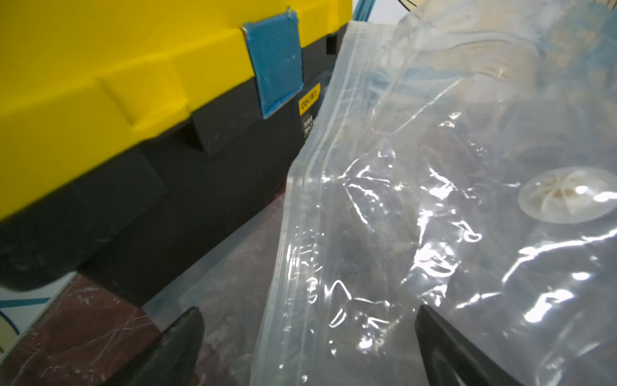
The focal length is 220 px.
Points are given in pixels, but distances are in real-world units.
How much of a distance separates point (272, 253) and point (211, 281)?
5.5cm

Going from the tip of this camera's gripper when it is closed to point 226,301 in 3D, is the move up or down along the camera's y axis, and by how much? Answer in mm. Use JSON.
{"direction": "down", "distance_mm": 33}

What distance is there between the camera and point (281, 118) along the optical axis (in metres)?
0.201

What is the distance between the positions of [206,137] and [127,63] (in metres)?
0.044

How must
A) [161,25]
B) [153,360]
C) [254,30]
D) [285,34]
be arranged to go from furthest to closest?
[285,34] > [254,30] > [161,25] > [153,360]

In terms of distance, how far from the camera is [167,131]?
10.3 centimetres

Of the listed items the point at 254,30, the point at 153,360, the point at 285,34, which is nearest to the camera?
the point at 153,360

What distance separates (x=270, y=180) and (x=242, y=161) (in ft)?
0.182

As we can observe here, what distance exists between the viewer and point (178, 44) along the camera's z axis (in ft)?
0.345

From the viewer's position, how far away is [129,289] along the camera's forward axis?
0.119 meters

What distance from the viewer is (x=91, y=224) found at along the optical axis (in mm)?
87

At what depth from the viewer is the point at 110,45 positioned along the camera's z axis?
0.282ft

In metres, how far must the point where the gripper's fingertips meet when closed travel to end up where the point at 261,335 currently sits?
0.085

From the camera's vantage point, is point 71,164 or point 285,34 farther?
point 285,34

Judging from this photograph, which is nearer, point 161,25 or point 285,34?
point 161,25

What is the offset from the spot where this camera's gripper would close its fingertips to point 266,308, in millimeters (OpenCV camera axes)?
(-33, 35, 74)

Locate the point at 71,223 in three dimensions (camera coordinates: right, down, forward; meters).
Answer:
(-0.090, 0.011, 0.082)

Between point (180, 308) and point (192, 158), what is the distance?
0.397ft

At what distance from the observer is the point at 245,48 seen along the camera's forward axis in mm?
135

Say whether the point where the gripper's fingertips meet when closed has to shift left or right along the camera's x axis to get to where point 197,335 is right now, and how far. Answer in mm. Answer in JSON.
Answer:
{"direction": "left", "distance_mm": 47}

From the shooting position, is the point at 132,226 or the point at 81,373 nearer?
the point at 132,226

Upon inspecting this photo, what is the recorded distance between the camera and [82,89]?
77mm

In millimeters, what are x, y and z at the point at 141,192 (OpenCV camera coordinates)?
(-78, 0, 101)

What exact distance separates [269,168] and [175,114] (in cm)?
10.9

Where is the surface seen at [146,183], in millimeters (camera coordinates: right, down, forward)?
(-77, -4, 102)

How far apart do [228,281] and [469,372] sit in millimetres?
171

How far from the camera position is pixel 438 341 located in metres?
0.079
